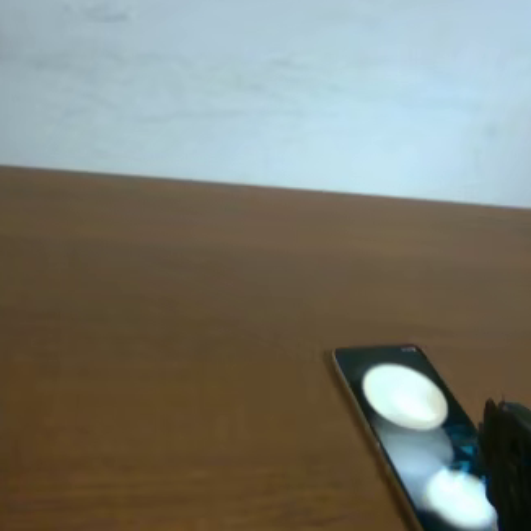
In the gripper's camera frame: up or down to point at the phone?
down
What's the depth of the phone in this frame? [inches] No need to be exact. Leave out the unit.
12
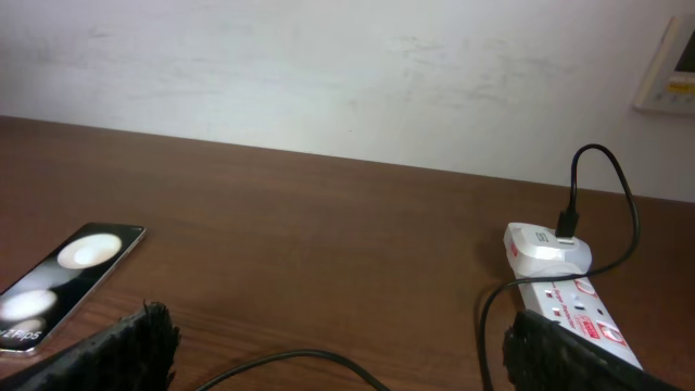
What's the depth of the phone in this frame? [inches] No need to be exact. Leave out the unit.
12
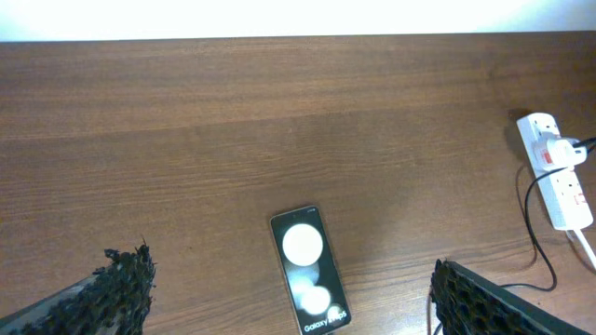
What's the depth of the phone in this frame? [inches] No need to be exact. Leave out the unit.
16
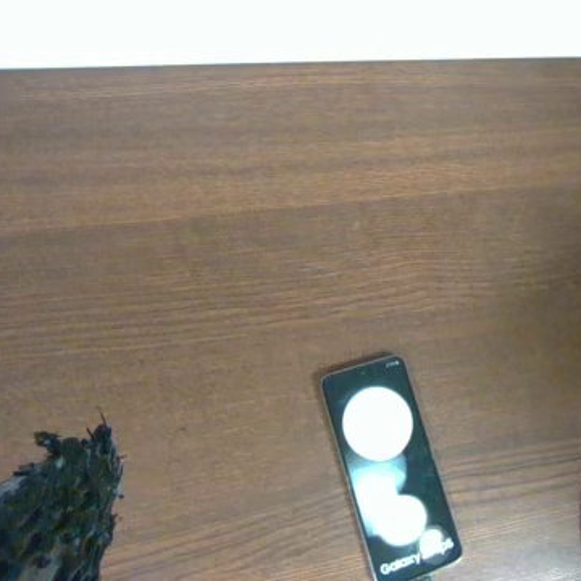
What's the depth of the phone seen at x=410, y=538 in this frame? [inches] No need to be exact. Leave out the unit.
16
